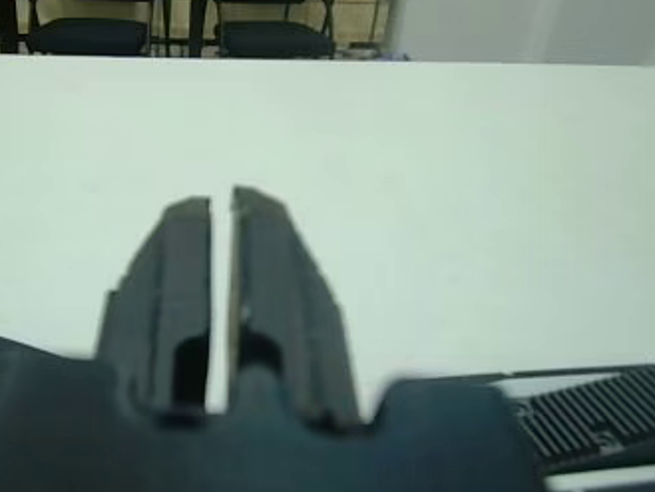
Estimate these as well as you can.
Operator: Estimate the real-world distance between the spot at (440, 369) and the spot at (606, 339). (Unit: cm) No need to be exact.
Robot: 8 centimeters
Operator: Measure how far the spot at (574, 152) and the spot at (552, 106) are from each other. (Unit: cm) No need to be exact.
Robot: 11 centimeters
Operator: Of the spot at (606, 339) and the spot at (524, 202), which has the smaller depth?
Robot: The spot at (606, 339)
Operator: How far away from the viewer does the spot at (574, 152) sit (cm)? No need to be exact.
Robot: 48 centimeters
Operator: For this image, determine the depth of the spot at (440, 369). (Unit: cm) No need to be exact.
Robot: 25 centimeters
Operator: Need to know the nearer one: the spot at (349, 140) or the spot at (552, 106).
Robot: The spot at (349, 140)
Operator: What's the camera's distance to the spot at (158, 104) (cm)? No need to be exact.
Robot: 48 centimeters
